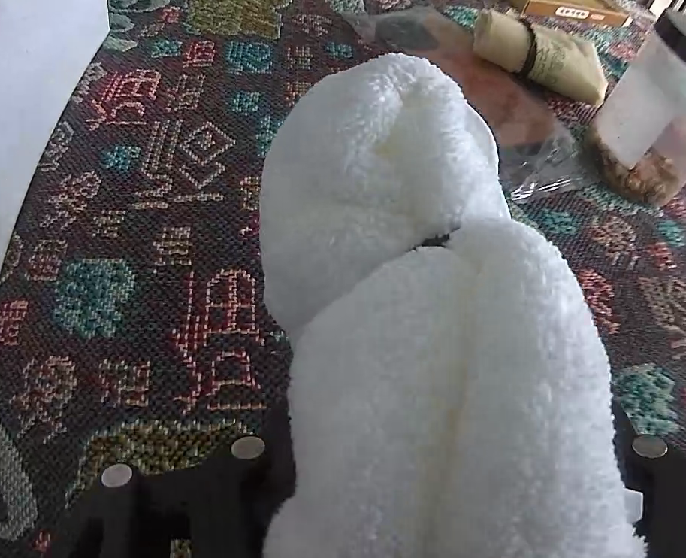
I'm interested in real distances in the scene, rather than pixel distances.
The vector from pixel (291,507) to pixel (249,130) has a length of 22.1 cm.
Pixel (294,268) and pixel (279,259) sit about 0.5 cm from each other.
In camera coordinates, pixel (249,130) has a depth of 25.0 cm.
